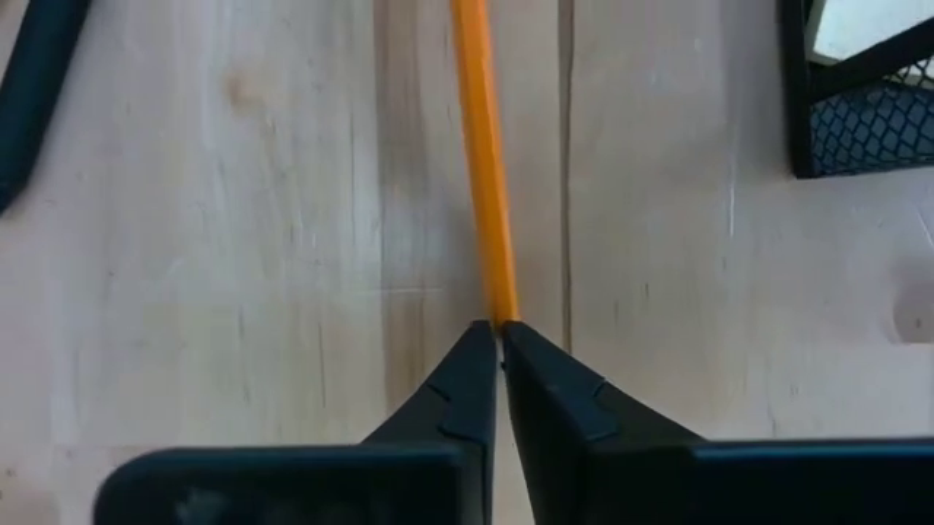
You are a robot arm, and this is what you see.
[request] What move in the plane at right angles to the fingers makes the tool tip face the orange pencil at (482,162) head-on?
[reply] 7 mm to the left / 39 mm up
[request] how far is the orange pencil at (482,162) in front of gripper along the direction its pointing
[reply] approx. 10 mm
